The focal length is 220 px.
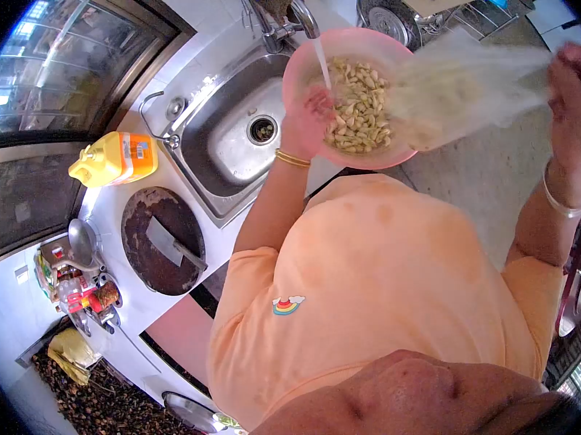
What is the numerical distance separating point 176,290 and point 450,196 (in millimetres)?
1635

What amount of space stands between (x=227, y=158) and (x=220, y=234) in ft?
0.957

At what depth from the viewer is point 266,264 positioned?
1.034ft

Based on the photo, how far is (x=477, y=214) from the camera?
3.543ft

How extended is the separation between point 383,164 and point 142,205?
73.3 cm

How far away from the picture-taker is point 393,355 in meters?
0.080

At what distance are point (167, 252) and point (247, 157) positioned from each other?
428 millimetres

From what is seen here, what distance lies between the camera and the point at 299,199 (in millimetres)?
383

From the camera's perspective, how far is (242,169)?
77.3 cm

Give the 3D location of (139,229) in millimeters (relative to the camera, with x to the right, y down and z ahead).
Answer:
(-540, 42, 661)

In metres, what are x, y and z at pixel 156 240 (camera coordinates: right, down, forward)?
(-0.451, 0.074, 0.648)

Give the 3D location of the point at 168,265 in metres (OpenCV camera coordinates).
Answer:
(-0.417, 0.162, 0.666)

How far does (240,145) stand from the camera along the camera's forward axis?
2.468 ft

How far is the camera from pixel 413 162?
4.249 ft

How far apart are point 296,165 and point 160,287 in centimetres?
70.1

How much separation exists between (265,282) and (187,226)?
450 mm

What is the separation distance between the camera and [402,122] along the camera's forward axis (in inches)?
8.43

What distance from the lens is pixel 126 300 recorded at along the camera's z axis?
2.931ft
